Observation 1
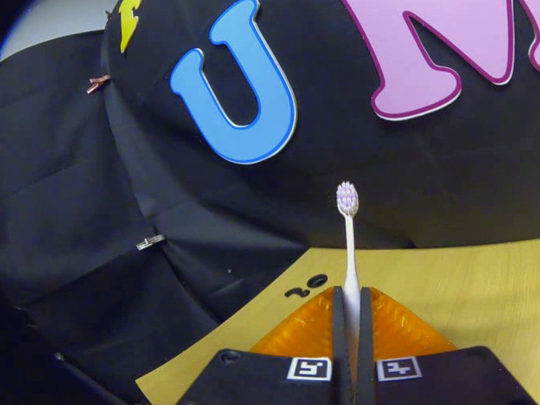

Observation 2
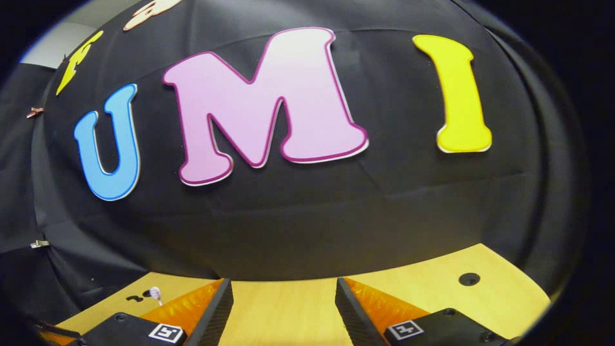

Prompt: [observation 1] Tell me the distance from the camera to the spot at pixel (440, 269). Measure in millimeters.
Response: Somewhere near 387 millimetres.

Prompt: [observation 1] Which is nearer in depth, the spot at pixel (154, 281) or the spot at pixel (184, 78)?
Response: The spot at pixel (184, 78) is nearer.

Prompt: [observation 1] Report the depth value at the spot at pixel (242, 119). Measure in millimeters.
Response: Close to 467 millimetres.

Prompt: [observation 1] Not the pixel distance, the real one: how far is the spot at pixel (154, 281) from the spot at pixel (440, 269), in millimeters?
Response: Just about 894 millimetres.

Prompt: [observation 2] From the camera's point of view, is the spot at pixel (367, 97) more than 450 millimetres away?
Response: No

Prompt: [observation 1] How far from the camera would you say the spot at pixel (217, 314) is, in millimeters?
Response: Depth: 923 millimetres.

